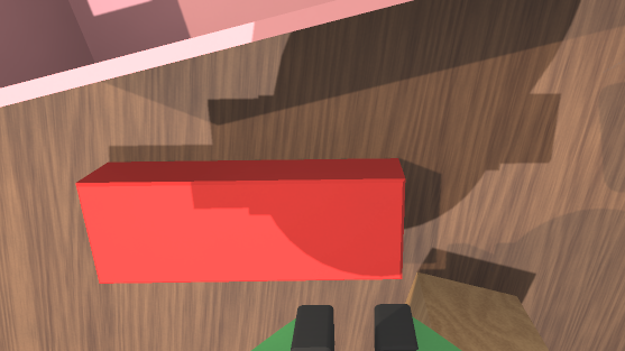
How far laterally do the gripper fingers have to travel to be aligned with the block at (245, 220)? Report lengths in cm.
Left: 3.4 cm.
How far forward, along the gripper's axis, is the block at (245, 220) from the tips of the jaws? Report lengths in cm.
4.6 cm.
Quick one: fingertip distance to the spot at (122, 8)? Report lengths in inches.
4.6 in.
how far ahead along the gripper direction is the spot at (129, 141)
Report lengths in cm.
6.9 cm.
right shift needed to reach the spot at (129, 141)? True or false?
False.
